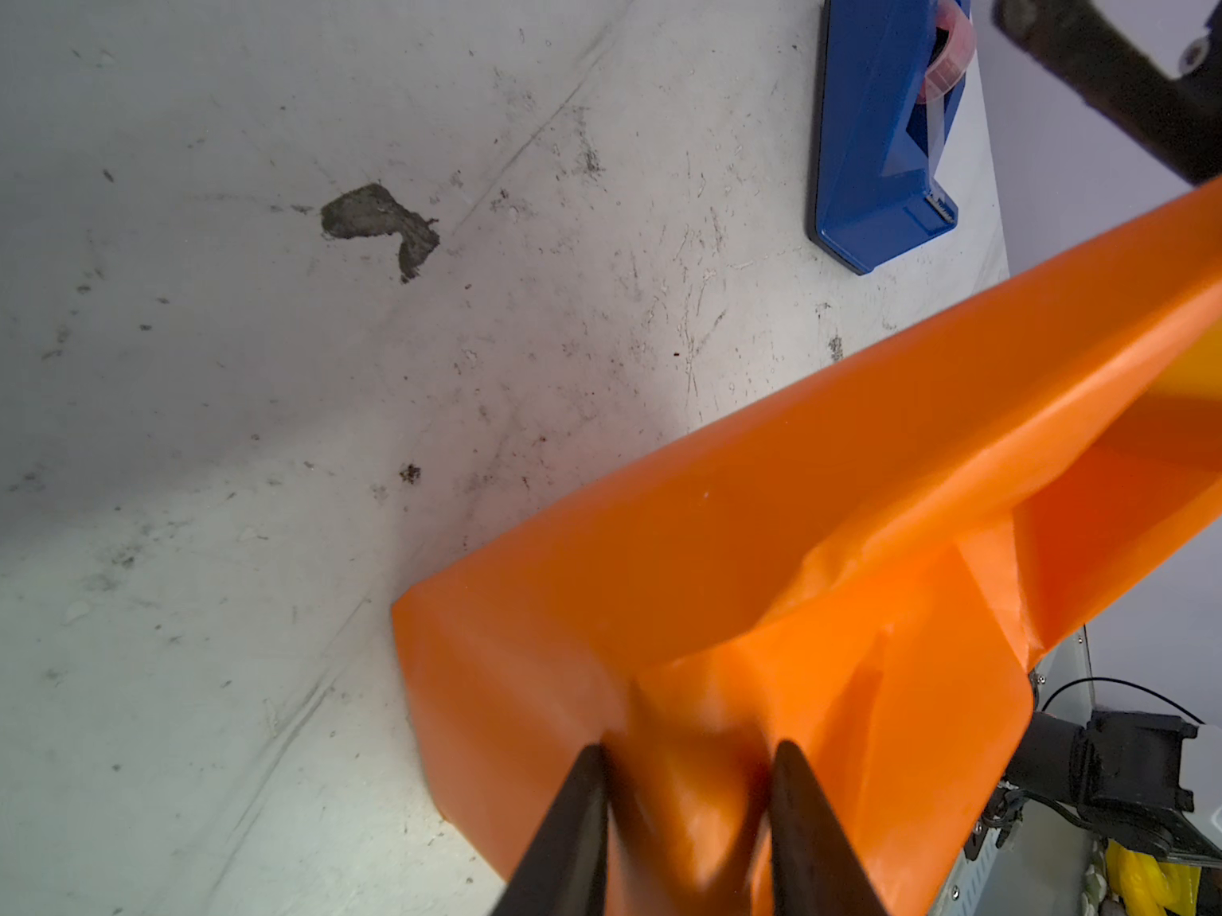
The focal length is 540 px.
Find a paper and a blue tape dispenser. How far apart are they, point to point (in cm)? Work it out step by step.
Paper: pixel (849, 512), depth ≈ 7.9 cm
Blue tape dispenser: pixel (881, 140), depth ≈ 29.1 cm
Difference in the image plane ≈ 19.0 cm
Depth difference = 29.1 - 7.9 = 21.2 cm
Straight-line distance = sqrt(difference in the image plane^2 + depth difference^2) = sqrt(19.0^2 + 21.2^2) = 28.5 cm
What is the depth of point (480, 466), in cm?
18.8
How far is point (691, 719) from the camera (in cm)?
8.3
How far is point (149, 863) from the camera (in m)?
0.132
